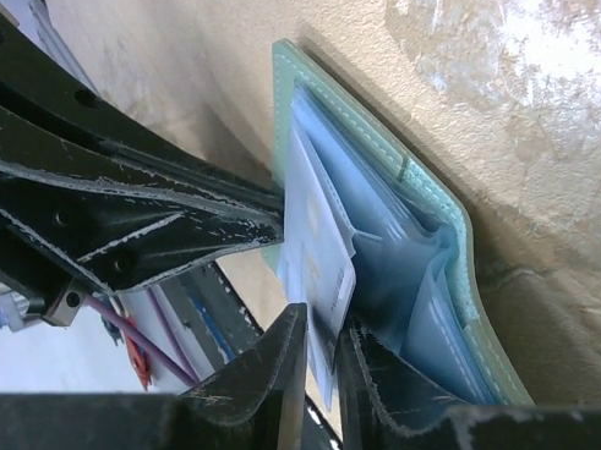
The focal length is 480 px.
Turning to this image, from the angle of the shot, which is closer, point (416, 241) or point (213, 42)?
point (416, 241)

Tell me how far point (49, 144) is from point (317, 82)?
0.085 meters

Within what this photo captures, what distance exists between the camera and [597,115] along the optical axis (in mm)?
78

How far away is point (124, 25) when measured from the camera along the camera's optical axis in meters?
0.299

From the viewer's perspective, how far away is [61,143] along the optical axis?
15.5 centimetres

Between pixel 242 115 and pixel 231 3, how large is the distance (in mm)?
41

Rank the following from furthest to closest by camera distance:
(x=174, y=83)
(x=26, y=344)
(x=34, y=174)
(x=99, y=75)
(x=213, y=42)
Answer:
(x=26, y=344) > (x=99, y=75) > (x=174, y=83) > (x=213, y=42) > (x=34, y=174)

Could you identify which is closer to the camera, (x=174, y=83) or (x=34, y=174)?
(x=34, y=174)

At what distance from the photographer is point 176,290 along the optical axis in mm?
384

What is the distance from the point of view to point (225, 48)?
0.625 ft

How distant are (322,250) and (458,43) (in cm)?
6.2

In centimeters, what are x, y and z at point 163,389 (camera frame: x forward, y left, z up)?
(69.3, 19.9, -23.9)

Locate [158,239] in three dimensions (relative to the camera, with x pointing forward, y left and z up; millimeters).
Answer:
(186, 54, -6)

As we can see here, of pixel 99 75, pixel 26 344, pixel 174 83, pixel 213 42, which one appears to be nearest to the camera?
pixel 213 42

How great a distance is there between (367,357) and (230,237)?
0.295 ft

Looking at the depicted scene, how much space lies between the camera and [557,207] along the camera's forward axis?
0.293 feet

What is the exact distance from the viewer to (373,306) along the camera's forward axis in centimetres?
12.8

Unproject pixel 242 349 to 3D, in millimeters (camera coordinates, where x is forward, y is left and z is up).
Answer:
(291, 35, -76)

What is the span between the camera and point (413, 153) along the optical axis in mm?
119

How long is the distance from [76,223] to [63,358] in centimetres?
273.2

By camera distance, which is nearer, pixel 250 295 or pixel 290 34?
pixel 290 34

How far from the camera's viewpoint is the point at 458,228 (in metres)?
0.106

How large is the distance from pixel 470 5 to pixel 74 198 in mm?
145
